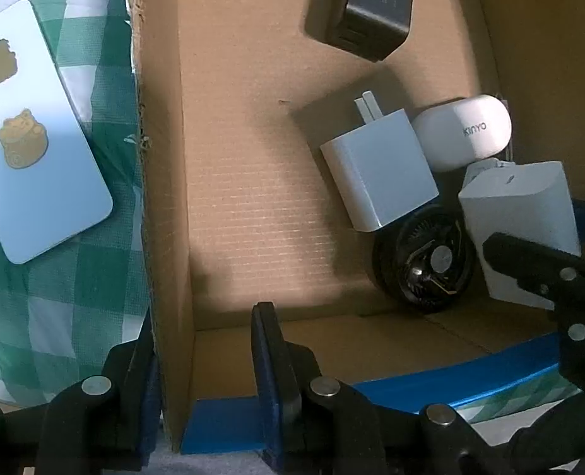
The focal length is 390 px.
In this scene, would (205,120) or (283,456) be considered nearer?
(283,456)

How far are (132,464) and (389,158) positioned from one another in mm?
175

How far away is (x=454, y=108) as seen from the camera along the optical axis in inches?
7.90

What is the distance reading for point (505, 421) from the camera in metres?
0.283

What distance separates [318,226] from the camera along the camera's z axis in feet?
0.707

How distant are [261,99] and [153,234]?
135 mm

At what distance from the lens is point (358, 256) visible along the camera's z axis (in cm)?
22.2

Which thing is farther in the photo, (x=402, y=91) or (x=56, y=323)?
(x=402, y=91)

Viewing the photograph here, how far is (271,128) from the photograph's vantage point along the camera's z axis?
0.205m

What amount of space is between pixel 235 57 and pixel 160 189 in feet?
0.416

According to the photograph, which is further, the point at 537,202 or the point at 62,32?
the point at 62,32

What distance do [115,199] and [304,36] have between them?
14.2 cm

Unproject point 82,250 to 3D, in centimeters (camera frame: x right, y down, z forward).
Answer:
(-11.4, 0.9, 19.0)

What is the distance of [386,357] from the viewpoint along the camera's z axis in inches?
6.67

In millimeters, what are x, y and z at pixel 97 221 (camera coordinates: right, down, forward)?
(-103, -8, 188)

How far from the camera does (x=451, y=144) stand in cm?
20.4

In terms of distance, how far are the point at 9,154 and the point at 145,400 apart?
183 millimetres

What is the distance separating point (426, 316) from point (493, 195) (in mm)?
87

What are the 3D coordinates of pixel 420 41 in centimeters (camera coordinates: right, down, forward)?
(8.9, -12.2, 22.0)

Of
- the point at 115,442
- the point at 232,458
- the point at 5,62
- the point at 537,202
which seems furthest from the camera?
the point at 232,458

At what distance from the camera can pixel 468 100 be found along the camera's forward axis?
19.8 centimetres

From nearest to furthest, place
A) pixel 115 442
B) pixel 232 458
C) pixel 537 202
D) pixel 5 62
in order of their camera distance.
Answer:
pixel 115 442 < pixel 537 202 < pixel 5 62 < pixel 232 458

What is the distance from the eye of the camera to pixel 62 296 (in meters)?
0.189
